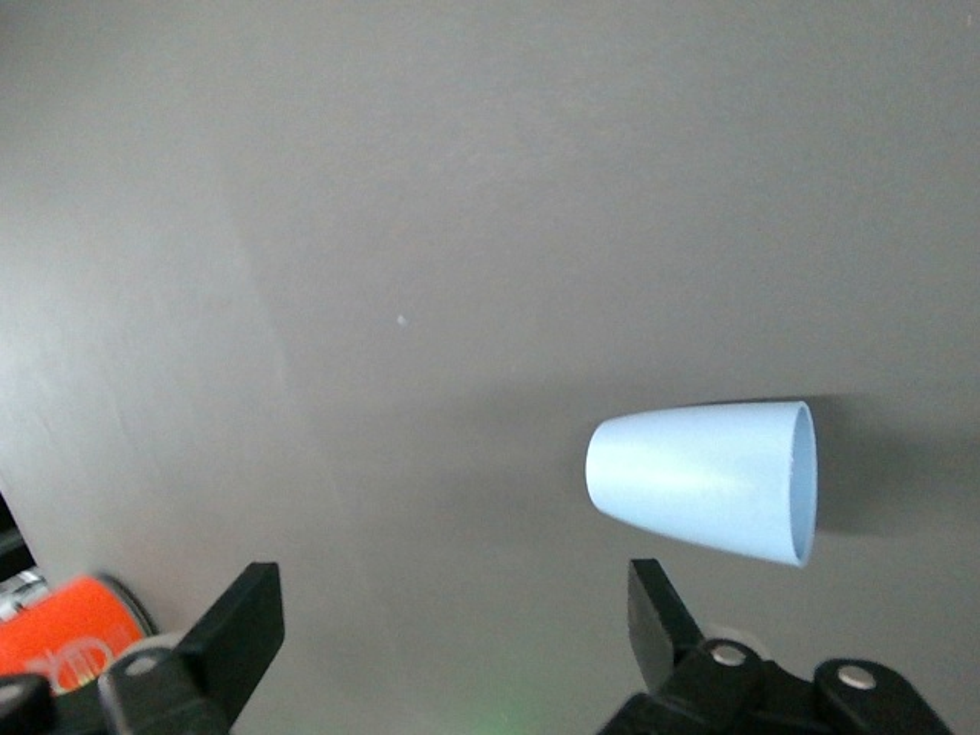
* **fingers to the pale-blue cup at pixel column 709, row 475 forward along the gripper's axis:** 11.4 cm
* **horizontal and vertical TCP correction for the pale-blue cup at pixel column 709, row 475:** 11.1 cm to the right, then 0.5 cm up
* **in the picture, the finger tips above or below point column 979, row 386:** below
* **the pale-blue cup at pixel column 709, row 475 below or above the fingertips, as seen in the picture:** above
